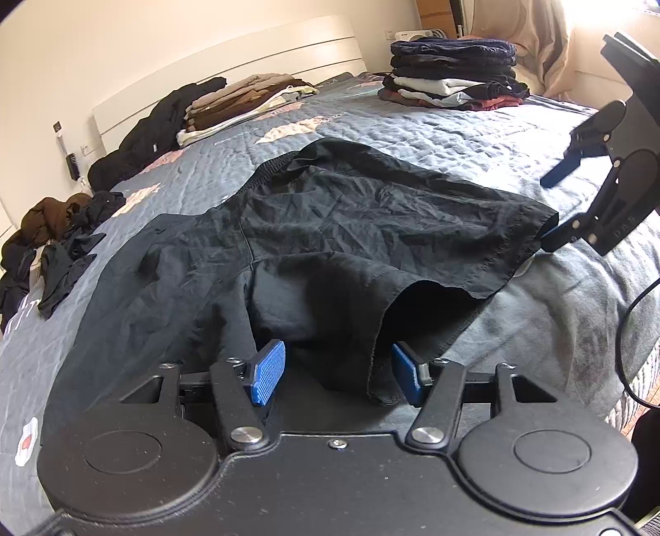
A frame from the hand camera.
- Tell me how far it is between the grey quilted bed at pixel (474, 136) and the white headboard at pixel (231, 66).
- 158.1cm.
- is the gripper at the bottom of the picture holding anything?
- no, there's nothing clamped between its blue-tipped fingers.
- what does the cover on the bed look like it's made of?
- it looks like soft quilted fabric.
- From where this photo was taken, how far away is the spot at pixel (192, 71)?
- 133.7cm.
- Camera-to-grey quilted bed at pixel (474, 136) range?
- 45.7cm.
- Ranking the white headboard at pixel (231, 66) and the spot at pixel (140, 144) by distance from the camera, which comes out farther?
- The white headboard.
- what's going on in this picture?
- a black garment is spread out on a bed with piles of clothes around it, while a gripper reaches in from the bottom and another from the right.
